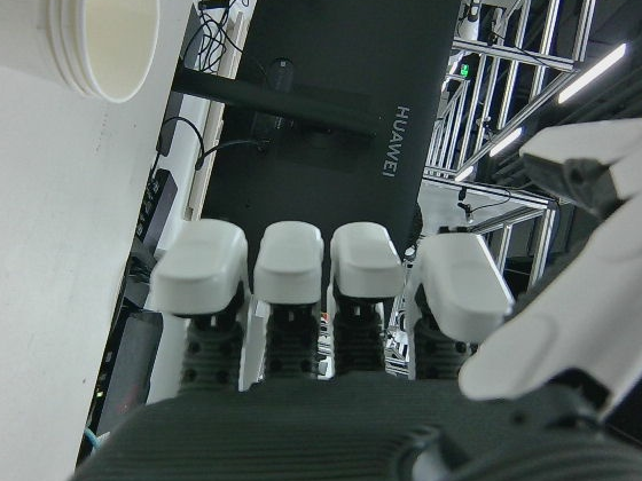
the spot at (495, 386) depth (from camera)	9.4 centimeters.
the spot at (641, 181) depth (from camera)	10.2 centimeters.
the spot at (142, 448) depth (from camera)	9.4 centimeters.
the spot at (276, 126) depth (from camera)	82.4 centimeters.
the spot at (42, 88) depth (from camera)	40.2 centimeters.
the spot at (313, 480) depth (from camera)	8.7 centimeters.
